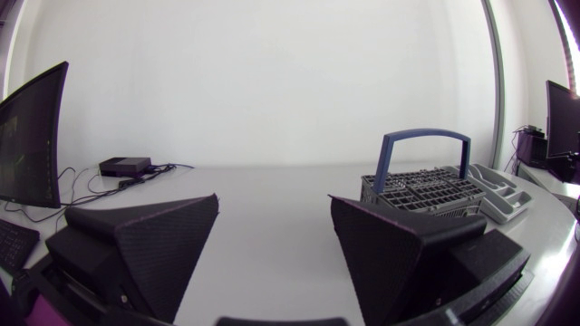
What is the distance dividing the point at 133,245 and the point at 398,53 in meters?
0.992

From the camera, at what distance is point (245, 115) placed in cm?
77.4

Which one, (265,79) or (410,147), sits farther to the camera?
(410,147)

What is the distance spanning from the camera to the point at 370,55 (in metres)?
0.735

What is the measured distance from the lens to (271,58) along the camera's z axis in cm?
72.9

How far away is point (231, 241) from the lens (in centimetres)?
35.5

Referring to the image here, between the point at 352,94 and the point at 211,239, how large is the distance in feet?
2.320

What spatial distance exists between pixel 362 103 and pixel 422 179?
52.5 centimetres

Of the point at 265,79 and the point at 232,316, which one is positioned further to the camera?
the point at 265,79

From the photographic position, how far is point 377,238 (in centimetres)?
5.5

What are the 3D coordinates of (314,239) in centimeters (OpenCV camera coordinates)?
(6.2, 17.6, 36.3)

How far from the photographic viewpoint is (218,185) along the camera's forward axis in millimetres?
632

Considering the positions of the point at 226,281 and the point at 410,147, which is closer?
the point at 226,281

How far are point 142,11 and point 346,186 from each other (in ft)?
3.757

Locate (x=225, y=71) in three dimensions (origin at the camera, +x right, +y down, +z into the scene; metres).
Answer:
(-0.217, -0.295, 0.733)

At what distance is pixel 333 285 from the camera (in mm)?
244

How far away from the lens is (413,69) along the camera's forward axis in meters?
0.749
